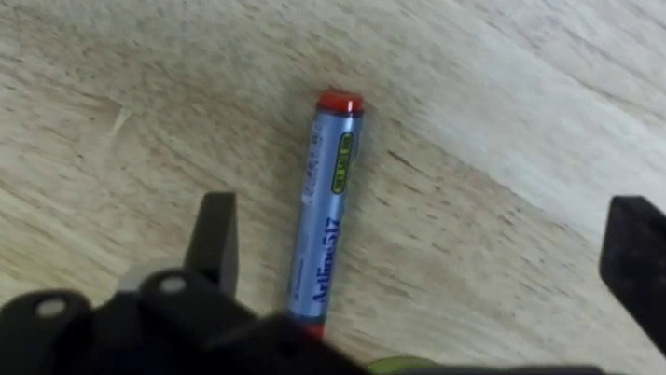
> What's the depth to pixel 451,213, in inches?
I'd estimate 11.4 in.
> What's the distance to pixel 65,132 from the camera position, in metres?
About 0.264 m from the camera.
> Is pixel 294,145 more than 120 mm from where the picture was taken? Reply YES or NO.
YES
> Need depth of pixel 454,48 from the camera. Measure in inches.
I'd estimate 10.5 in.
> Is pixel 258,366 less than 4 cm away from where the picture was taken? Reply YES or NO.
NO
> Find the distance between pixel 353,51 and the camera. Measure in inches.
10.4 in.
